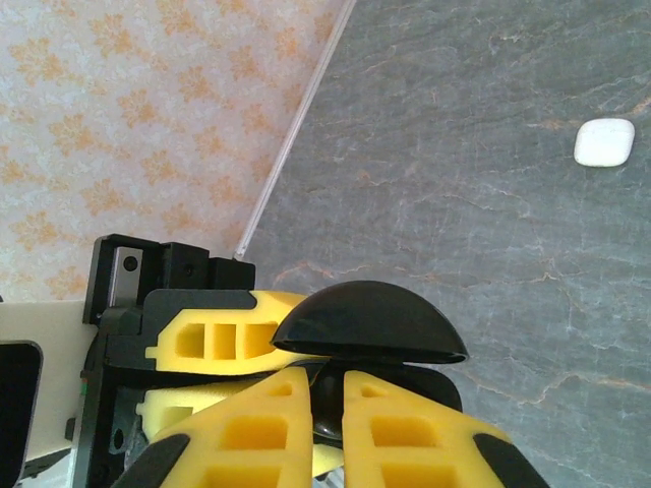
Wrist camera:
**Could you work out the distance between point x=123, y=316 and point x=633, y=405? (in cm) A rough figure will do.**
approx 40cm

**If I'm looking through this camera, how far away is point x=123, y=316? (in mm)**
It's roughly 133mm from the lens.

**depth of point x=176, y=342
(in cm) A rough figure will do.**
13cm.

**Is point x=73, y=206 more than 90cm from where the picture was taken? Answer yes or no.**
No.

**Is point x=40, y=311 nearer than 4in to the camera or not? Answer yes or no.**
No.

